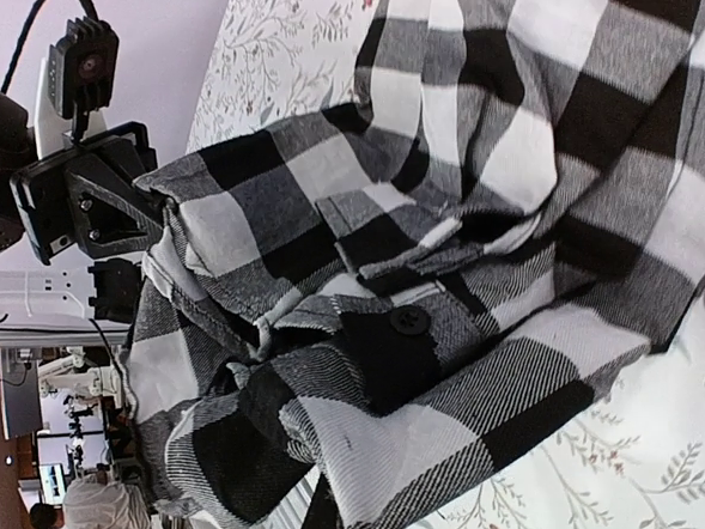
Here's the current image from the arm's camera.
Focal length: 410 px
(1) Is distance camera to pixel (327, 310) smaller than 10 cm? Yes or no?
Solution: no
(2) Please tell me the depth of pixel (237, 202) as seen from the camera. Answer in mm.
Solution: 194 mm
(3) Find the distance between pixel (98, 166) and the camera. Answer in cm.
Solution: 19.5 cm
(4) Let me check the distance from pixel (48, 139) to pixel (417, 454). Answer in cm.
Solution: 25.8 cm
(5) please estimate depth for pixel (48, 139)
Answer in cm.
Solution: 19.4 cm
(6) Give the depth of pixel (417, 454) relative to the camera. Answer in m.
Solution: 0.084 m
